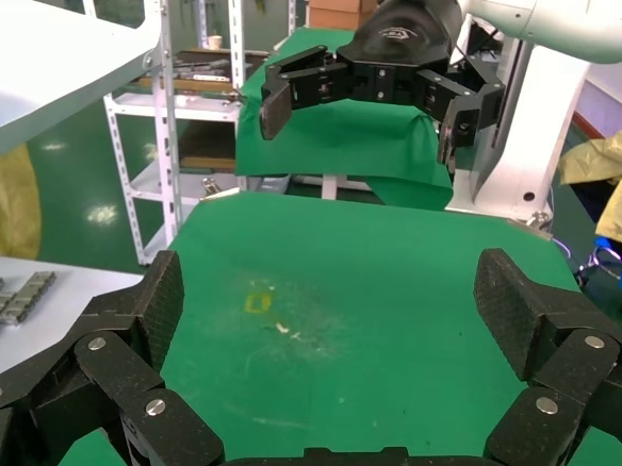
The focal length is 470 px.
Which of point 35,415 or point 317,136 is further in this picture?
point 317,136

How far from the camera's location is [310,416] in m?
0.460

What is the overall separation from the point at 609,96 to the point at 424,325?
11.205 feet

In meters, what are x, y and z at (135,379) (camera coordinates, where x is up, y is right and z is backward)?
(-0.030, -0.036, -0.093)

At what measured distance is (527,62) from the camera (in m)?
1.693

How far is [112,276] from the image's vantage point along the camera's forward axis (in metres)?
0.784

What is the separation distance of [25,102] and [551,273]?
27.67 inches

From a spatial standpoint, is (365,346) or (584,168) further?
(584,168)

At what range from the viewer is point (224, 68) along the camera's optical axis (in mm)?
1706

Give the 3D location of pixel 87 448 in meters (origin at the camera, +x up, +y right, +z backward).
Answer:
(-0.194, -0.201, -0.407)

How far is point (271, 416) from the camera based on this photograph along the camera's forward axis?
0.456 meters

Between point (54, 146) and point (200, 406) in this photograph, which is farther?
point (54, 146)

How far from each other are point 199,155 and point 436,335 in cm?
152.7

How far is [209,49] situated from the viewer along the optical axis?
1980 mm

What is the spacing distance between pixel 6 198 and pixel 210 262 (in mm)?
420

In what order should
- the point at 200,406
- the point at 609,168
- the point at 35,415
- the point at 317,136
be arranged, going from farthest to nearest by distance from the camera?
the point at 609,168 > the point at 317,136 > the point at 200,406 > the point at 35,415

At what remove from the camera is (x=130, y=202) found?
1.730 m

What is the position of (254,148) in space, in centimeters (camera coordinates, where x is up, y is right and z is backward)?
(25.7, -17.4, -140.0)

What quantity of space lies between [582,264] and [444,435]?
83.28 inches

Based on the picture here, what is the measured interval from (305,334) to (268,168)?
947mm

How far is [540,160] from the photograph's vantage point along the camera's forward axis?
6.083ft

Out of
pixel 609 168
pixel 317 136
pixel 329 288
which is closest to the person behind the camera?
pixel 329 288

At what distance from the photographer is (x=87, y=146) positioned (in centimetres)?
280.3
